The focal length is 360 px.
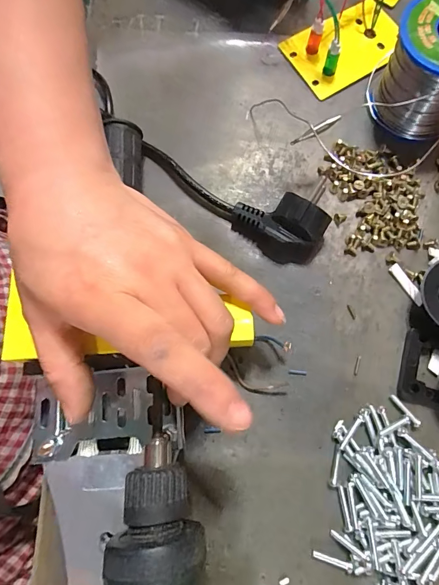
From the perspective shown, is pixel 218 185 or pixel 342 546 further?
pixel 218 185

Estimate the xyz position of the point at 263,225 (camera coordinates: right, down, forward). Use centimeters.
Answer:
(2.9, -4.3, 22.5)

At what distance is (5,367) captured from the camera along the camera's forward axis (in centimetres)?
27.0

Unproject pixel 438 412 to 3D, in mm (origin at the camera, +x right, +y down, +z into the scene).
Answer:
(135, 74, 210)

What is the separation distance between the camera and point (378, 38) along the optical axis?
26.6 centimetres

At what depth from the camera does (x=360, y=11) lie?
26.8 cm

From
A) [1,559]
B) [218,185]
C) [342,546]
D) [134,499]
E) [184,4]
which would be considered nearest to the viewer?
[134,499]

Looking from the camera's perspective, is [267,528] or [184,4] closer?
[267,528]

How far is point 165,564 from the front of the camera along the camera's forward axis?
0.15 metres

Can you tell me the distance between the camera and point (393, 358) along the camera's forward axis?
21.6 cm

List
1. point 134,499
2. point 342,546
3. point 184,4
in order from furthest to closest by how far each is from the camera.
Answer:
point 184,4 → point 342,546 → point 134,499

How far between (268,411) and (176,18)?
30.6 cm

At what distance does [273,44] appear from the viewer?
26.7 cm

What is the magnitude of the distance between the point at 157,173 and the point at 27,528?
31.7 centimetres

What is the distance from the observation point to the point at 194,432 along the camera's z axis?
0.727 feet

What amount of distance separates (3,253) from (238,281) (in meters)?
0.22

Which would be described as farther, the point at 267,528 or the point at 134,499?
the point at 267,528

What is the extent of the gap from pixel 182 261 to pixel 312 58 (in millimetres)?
214

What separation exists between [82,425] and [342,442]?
14.5 centimetres

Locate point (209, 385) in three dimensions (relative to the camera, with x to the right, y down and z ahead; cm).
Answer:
(-0.2, 3.3, 12.9)

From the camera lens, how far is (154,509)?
0.532 feet

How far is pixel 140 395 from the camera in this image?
7.96 inches

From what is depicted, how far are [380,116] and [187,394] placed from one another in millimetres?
242
